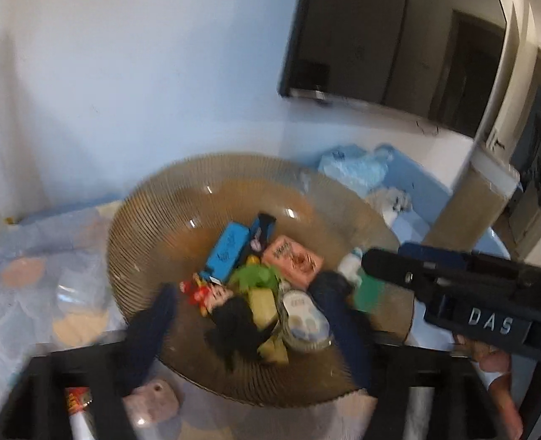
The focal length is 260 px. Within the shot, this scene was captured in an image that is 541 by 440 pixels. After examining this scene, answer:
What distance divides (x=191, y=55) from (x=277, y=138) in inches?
7.66

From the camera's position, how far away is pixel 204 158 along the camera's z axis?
0.275 metres

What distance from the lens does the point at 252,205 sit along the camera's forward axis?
0.310 m

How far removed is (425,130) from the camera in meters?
0.663

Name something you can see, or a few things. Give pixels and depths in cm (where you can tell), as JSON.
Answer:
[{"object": "jar", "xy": [303, 321], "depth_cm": 20.8}, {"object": "white tube", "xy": [85, 439]}]

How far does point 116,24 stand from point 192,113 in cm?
15.3

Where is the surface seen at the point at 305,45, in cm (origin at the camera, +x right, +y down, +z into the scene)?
(3.8, -16.8, 20.8)

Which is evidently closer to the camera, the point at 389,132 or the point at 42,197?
the point at 42,197

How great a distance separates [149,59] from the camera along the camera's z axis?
222mm

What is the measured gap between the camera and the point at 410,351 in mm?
71

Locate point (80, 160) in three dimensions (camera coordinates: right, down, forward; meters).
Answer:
(-0.228, -0.074, 0.245)

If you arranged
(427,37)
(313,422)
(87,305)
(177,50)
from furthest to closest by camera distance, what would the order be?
(427,37), (177,50), (87,305), (313,422)

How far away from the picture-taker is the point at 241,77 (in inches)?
11.78

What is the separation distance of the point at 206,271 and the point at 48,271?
0.164 metres

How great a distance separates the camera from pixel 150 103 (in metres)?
0.257

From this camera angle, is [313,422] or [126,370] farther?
[313,422]

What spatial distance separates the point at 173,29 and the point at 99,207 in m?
0.215

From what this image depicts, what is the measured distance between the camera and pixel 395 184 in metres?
0.476
